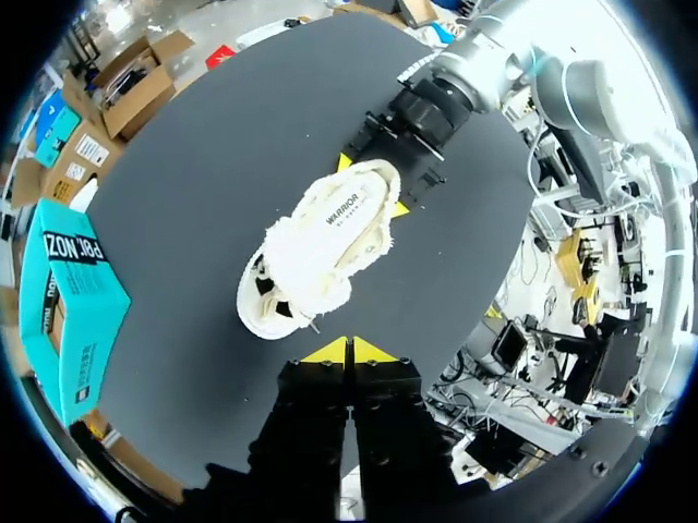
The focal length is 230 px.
The real-world distance between the spot at pixel (221,423) and the spot at pixel (180,242) is approximately 28.2 centimeters.
From the look of it, the spot at pixel (473,311) is 34.5 centimeters from the camera.
Depth comparison of the spot at pixel (455,252) and the spot at pixel (293,162): the farther is the spot at pixel (455,252).
The distance between the lens and the spot at pixel (242,161) is 28.1 centimeters.
